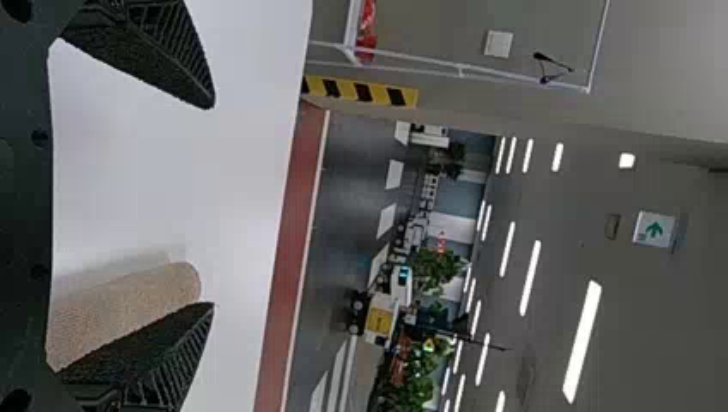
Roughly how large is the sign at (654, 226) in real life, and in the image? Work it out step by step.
True size ≈ 23.0 cm
Edges: (651, 246), (657, 214)
Size in pixels = sqrt((657 - 651)^2 + (246 - 214)^2) = 33 px
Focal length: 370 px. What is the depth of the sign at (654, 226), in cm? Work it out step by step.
Depth = focal length * true size / size in pixels = 370 * 23.0 / 33 = 257.9 cm
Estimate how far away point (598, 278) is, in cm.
369.8
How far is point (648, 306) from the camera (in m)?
2.79
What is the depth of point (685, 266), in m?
2.47
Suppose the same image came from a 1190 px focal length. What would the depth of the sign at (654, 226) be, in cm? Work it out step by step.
Depth = focal length * true size / size in pixels = 1190 * 23.0 / 33 = 829.4 cm
